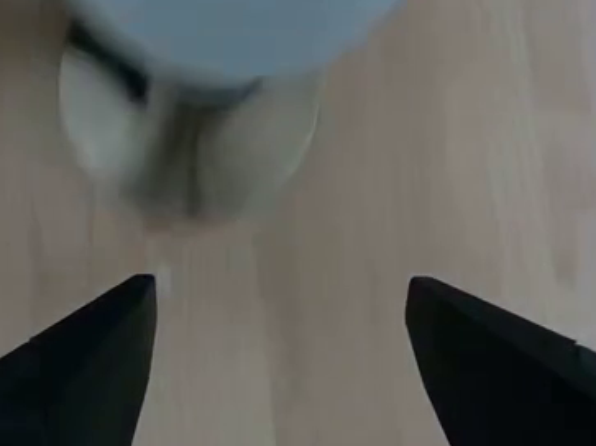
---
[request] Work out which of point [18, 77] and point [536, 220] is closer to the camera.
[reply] Point [18, 77].
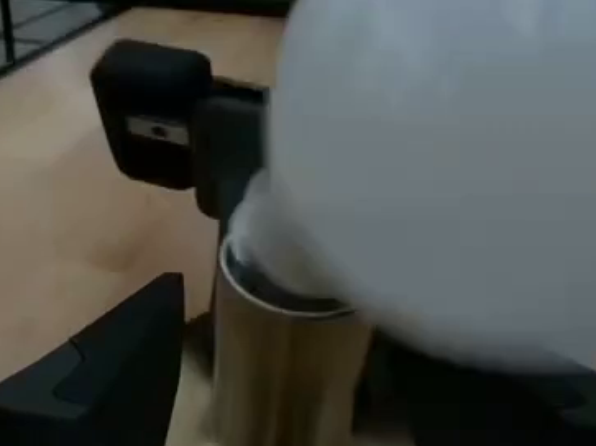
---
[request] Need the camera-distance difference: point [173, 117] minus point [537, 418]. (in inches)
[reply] About 5.1 inches.
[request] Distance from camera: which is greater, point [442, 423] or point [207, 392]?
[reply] Point [207, 392].
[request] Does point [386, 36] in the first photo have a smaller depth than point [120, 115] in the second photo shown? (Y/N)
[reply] N.
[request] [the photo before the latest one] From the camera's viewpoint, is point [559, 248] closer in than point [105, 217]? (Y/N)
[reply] N.
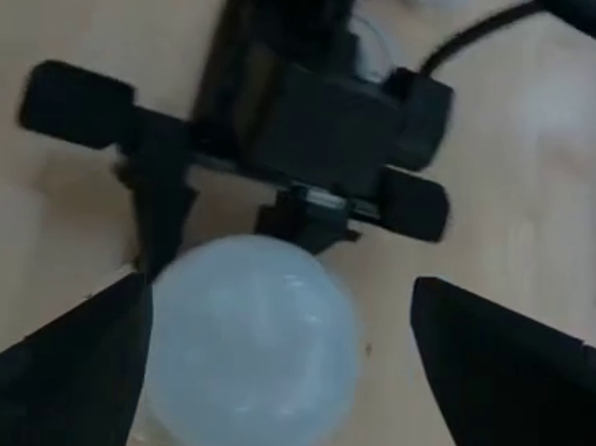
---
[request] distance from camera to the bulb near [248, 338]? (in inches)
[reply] About 6.3 inches.
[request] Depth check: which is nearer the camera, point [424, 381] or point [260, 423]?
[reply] Point [260, 423].
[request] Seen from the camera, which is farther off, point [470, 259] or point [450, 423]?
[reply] Point [470, 259].
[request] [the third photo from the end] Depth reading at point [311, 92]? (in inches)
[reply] About 8.7 inches.
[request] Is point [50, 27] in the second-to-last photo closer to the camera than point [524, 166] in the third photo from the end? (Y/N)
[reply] N.
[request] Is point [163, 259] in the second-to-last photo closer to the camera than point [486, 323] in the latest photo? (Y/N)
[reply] N.
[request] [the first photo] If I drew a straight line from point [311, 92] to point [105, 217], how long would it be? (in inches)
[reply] About 3.8 inches.
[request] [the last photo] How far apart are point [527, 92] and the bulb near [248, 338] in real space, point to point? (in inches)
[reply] About 12.9 inches.
